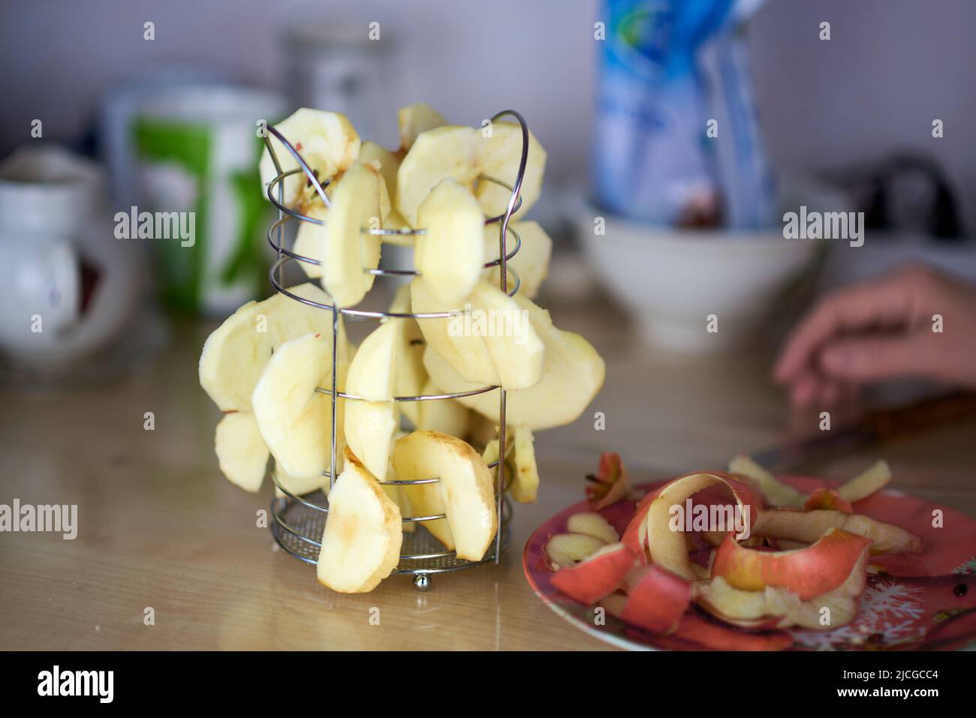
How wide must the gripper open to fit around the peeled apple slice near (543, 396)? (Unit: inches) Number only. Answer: 2.7
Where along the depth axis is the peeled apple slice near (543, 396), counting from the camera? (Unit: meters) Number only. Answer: 0.696
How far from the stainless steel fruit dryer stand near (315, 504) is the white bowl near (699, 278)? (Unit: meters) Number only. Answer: 0.330
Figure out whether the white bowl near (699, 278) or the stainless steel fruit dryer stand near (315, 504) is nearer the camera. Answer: stainless steel fruit dryer stand
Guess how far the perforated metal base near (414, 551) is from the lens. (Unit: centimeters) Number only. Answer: 71.0
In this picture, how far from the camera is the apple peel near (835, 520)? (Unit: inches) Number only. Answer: 27.2
